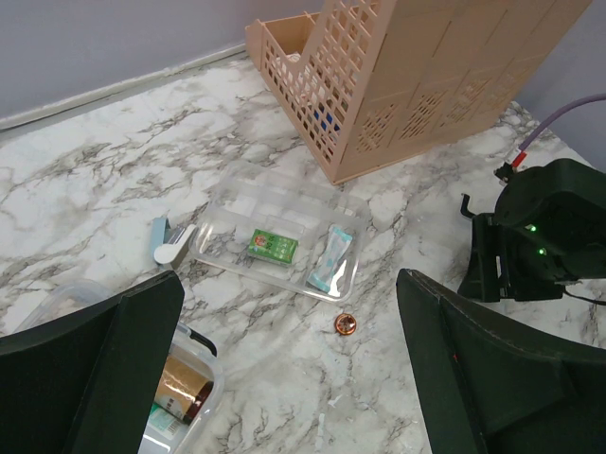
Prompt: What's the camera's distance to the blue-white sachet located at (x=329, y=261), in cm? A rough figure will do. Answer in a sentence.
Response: Measured from the camera, the blue-white sachet located at (x=329, y=261) is 48 cm away.

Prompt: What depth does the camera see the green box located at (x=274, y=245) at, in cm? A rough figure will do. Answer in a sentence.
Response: The camera's distance to the green box located at (x=274, y=245) comes out to 46 cm.

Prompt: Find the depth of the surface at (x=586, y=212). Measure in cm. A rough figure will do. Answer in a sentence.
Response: The camera's distance to the surface at (x=586, y=212) comes out to 28 cm.

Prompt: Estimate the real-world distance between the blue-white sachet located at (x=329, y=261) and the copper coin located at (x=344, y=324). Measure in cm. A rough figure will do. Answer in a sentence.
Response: A straight line from the blue-white sachet located at (x=329, y=261) to the copper coin located at (x=344, y=324) would be 8 cm long.

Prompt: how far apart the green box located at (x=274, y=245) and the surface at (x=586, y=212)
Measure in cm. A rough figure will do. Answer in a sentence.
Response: The straight-line distance between the green box located at (x=274, y=245) and the surface at (x=586, y=212) is 31 cm.

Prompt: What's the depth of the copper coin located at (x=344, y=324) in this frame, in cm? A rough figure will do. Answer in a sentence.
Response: In this image, the depth of the copper coin located at (x=344, y=324) is roughly 45 cm.

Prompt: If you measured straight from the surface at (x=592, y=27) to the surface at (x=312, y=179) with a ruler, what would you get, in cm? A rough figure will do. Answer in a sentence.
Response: The distance from the surface at (x=592, y=27) to the surface at (x=312, y=179) is 52 cm.

